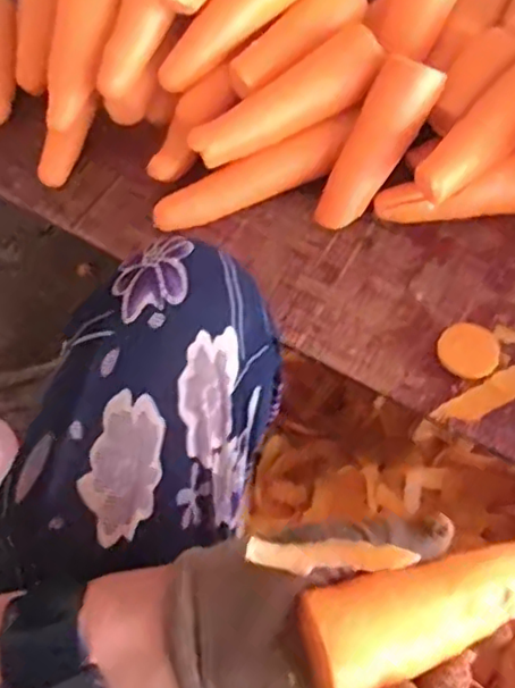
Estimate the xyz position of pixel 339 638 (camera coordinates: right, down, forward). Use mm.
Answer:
(34, 123, 296)

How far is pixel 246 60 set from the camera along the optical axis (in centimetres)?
53.2

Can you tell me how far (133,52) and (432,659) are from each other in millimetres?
460

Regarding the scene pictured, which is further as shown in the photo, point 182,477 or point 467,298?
point 467,298

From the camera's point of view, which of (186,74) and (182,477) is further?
(186,74)

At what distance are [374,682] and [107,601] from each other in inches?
4.93

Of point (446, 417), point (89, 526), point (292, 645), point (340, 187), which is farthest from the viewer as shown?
point (340, 187)

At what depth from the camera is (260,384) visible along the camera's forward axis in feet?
1.38

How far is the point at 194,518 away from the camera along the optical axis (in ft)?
1.29

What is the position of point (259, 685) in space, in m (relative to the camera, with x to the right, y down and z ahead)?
(0.001, 0.151, 0.317)

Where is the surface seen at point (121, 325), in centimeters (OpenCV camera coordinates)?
(-7.4, -1.0, 39.1)

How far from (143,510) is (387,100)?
0.33 meters

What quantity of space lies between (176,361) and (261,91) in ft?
0.81

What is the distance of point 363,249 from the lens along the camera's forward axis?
53.4cm

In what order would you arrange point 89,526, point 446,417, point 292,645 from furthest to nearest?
1. point 446,417
2. point 89,526
3. point 292,645

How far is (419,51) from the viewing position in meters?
0.54

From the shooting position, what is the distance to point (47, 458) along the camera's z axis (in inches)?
14.96

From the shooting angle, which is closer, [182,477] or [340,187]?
[182,477]

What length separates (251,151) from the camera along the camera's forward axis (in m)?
0.54

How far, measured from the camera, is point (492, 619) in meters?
0.32

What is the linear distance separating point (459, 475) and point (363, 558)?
26.1 cm

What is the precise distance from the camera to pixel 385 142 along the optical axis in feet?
1.66

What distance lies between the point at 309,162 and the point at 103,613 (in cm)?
35.8
